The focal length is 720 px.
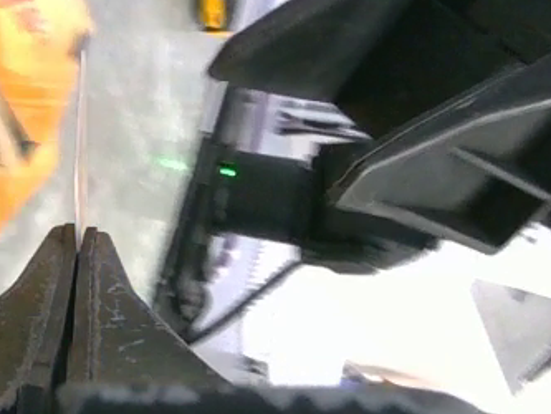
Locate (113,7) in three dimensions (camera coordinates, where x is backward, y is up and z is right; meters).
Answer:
(-0.304, 0.088, -0.071)

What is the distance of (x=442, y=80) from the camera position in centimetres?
25.1

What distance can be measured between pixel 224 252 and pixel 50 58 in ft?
1.147

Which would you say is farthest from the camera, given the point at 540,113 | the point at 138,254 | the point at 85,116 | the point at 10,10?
the point at 138,254

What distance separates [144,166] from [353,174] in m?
0.222

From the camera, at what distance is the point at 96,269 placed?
111 mm

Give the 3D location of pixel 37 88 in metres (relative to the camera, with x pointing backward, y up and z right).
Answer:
(-0.216, 0.037, -0.075)

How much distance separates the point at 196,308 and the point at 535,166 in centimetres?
33.0

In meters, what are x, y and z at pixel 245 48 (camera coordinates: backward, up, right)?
(-0.205, 0.045, -0.009)

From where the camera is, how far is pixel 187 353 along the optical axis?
3.28 inches

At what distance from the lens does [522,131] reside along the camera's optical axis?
22.3 cm

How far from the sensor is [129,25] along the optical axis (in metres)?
0.327

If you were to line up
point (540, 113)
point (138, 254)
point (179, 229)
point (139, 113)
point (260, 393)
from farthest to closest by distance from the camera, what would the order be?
point (179, 229), point (138, 254), point (139, 113), point (540, 113), point (260, 393)

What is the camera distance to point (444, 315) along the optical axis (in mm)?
1977

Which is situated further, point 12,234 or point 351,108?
point 351,108

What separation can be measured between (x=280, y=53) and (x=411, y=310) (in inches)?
72.48

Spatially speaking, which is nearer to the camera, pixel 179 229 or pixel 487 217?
pixel 487 217

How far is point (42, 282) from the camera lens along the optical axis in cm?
10.3

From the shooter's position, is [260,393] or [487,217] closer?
[260,393]

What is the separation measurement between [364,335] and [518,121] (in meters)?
2.119

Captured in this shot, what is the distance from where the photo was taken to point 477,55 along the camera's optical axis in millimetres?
247

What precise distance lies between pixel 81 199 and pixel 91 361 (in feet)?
0.778

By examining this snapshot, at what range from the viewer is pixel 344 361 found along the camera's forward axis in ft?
8.507
